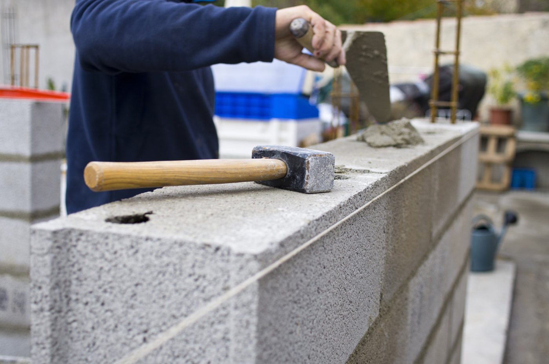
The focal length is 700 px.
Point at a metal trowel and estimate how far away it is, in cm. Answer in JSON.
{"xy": [359, 64], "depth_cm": 117.3}
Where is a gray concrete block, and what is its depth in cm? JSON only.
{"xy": [407, 230], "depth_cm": 110.4}
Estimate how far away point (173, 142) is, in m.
1.12
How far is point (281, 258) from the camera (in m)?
0.83
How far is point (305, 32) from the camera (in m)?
1.01
